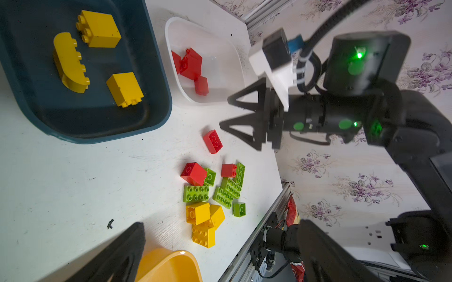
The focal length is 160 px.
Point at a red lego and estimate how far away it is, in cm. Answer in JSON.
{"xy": [193, 174], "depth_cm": 32.4}
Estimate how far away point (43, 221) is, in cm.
18.6
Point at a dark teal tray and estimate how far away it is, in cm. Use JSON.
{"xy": [83, 119], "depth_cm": 22.5}
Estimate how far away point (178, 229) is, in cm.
31.3
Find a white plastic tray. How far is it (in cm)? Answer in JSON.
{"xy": [186, 35], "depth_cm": 35.5}
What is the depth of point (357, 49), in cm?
16.8
